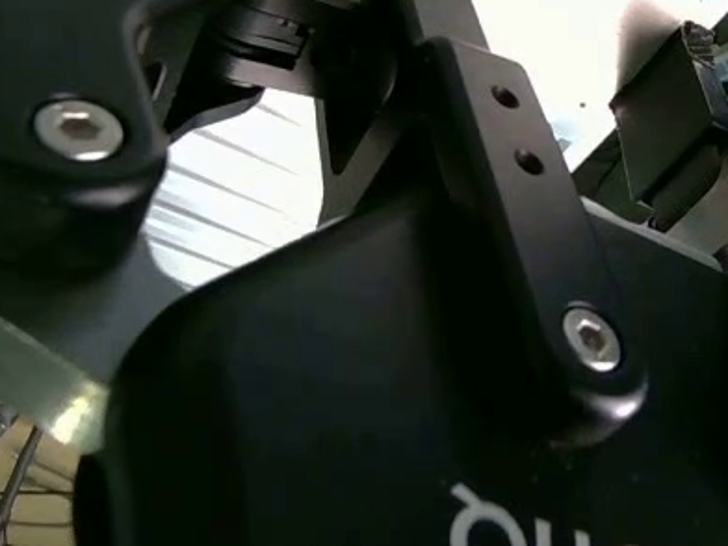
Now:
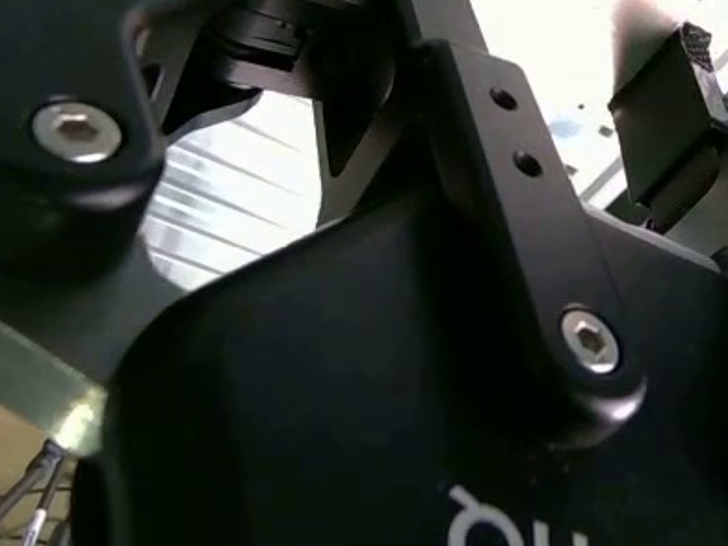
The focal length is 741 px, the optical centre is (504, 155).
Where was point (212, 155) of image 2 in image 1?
hidden
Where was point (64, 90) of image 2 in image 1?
on the gripper
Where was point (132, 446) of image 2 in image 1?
on the gripper
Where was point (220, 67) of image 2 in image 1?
on the gripper
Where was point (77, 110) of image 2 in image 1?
on the gripper
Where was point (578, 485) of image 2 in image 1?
on the gripper
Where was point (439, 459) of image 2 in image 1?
on the gripper
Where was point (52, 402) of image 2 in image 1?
on the gripper
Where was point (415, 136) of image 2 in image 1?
on the gripper
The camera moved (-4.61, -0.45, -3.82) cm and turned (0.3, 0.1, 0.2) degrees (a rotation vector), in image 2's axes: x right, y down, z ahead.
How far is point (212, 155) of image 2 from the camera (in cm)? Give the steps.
Same point in image 1: hidden, so can't triangulate
Estimated depth ~ 46.0 cm
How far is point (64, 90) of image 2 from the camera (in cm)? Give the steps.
Same point in image 1: it moves with the camera, so can't triangulate
Estimated depth ~ 6.5 cm
